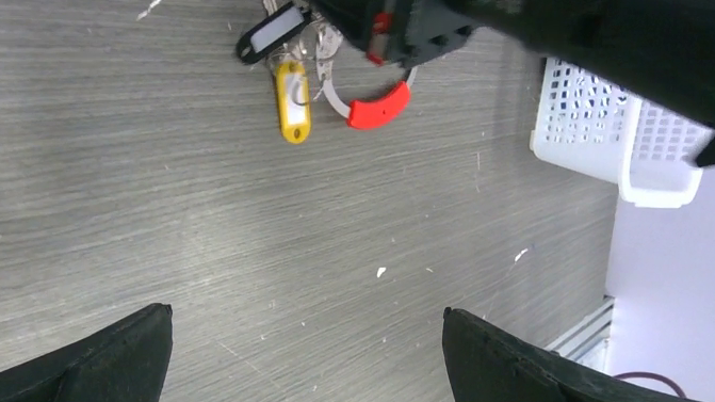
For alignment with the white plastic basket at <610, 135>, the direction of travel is right.
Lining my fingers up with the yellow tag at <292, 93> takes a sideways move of 1.0 centimeters to the left.
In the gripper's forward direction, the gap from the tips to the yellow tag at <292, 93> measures 17.3 centimeters.
